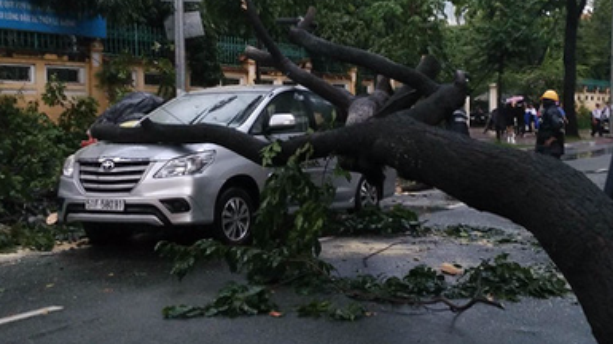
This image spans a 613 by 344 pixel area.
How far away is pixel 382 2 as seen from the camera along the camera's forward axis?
23.4m

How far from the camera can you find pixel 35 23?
15886mm

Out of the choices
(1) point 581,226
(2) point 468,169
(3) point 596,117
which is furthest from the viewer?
(3) point 596,117

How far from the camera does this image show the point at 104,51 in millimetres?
17659

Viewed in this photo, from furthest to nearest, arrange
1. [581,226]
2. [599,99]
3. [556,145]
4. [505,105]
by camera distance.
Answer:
[599,99] → [505,105] → [556,145] → [581,226]

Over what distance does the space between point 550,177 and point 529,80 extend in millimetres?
45348

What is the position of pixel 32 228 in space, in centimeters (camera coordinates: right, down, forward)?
(-325, 67, 967)

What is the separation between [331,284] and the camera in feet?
22.1

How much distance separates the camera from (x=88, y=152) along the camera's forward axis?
8.63 m

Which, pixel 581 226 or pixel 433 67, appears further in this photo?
pixel 433 67

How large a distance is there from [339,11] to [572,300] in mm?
17419

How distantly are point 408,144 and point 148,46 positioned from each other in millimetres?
15108

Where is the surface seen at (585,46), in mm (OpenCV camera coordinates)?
(19420, -8712, 55091)

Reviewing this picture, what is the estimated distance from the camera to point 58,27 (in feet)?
53.5

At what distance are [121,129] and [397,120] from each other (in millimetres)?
3481

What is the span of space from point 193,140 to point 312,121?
310 cm

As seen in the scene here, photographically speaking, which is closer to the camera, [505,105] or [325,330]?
[325,330]

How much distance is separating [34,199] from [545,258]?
641 cm

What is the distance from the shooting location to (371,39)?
24.8 metres

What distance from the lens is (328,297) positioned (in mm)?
6534

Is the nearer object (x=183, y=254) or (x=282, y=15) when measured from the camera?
(x=183, y=254)

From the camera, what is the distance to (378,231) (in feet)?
32.4

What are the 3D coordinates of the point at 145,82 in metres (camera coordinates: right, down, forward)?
(-3.68, -2.07, 18.56)
